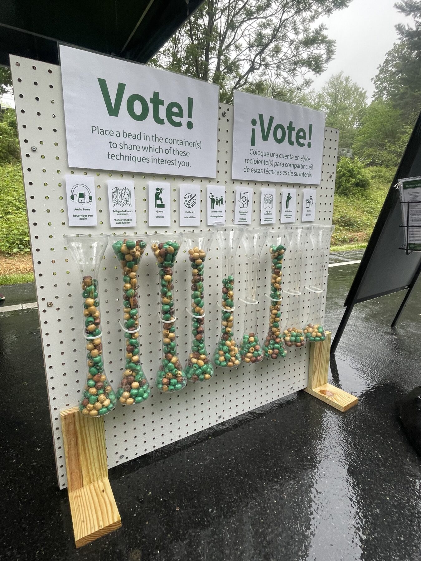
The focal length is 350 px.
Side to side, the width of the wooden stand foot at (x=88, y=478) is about 9.9 centimeters.
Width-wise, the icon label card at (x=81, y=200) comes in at 6.6 centimeters.
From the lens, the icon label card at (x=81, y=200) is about 80.4 centimeters away.
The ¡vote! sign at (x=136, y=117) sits 82.7 centimeters from the camera.
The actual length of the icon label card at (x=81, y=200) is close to 11.5 centimeters.
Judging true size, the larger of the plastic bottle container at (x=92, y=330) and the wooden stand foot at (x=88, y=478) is the plastic bottle container.
